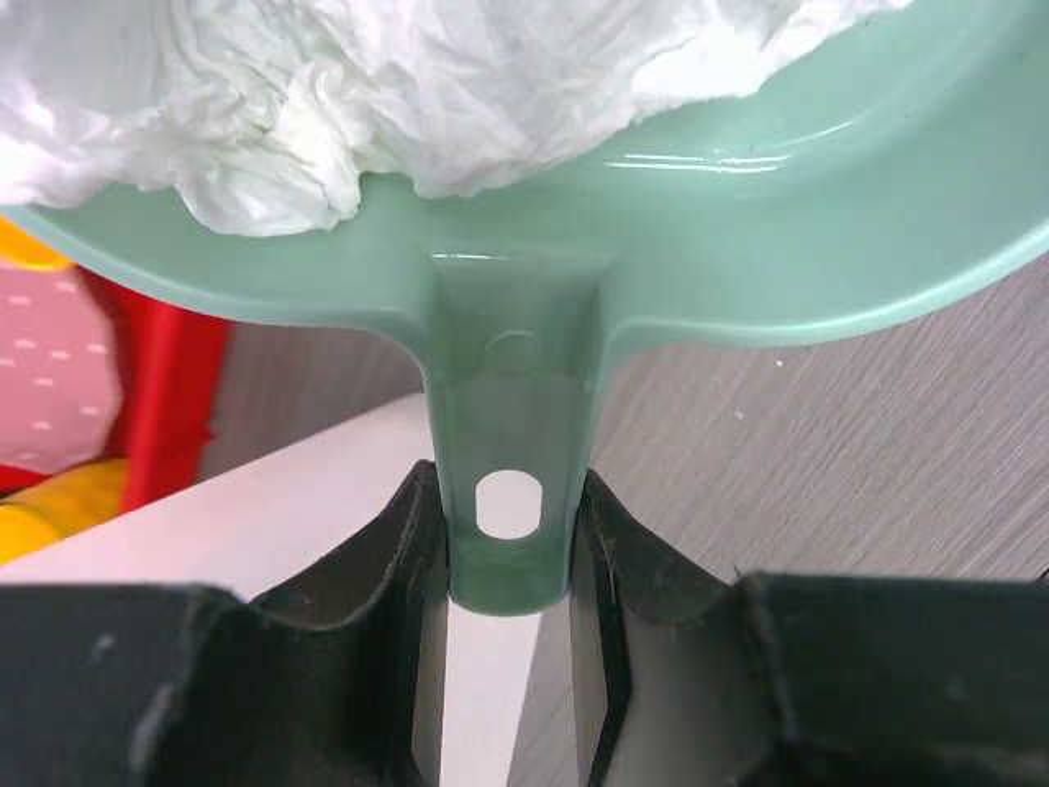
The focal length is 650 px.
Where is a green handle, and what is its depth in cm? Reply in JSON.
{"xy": [515, 381], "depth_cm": 10.1}
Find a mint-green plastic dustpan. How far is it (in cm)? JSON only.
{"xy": [828, 205], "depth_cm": 9.1}
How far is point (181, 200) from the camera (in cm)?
9.2
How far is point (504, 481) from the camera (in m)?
0.116
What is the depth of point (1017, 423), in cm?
31.1
